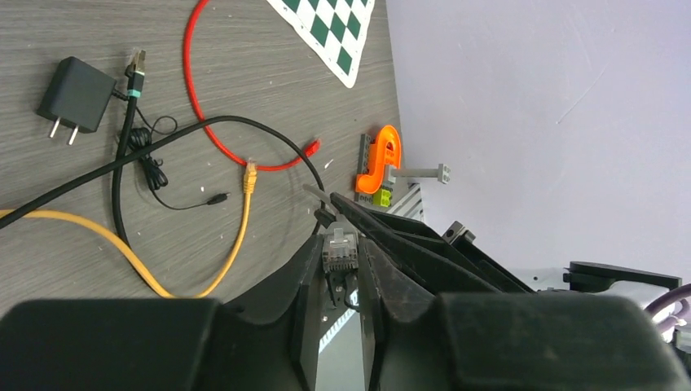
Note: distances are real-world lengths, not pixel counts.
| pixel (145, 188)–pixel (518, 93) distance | 67 cm |
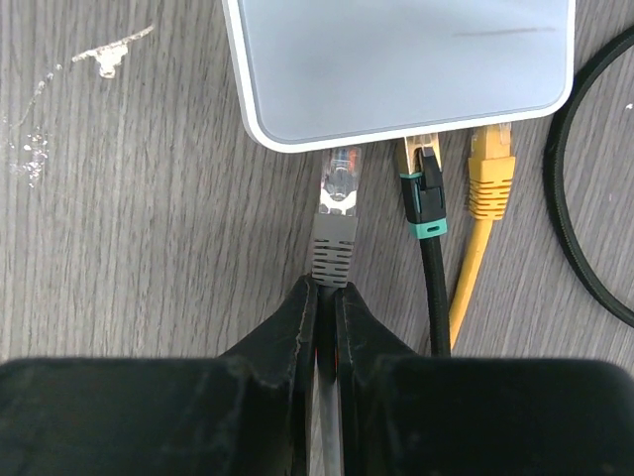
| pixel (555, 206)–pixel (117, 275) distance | 16 cm |
